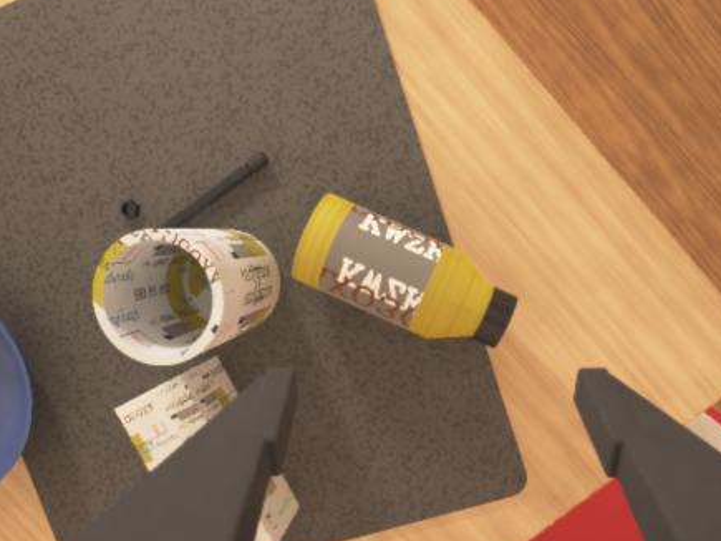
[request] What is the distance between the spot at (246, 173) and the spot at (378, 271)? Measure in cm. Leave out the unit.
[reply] 10.3
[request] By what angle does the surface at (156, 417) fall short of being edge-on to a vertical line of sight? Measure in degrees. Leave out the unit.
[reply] 90
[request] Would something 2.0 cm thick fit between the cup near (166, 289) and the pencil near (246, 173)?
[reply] Nope.
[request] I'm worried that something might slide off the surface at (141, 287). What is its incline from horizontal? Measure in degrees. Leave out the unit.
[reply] 90
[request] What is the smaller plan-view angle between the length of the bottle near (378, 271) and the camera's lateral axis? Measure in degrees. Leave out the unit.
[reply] 23
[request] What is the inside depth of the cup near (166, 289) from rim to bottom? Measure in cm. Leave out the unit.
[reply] 8.9
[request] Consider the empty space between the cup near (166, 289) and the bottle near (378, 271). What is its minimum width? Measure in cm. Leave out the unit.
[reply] 1.5
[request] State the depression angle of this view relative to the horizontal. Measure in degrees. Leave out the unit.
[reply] 81
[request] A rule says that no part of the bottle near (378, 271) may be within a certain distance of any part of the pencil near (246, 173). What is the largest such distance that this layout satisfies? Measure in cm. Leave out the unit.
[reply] 4.4
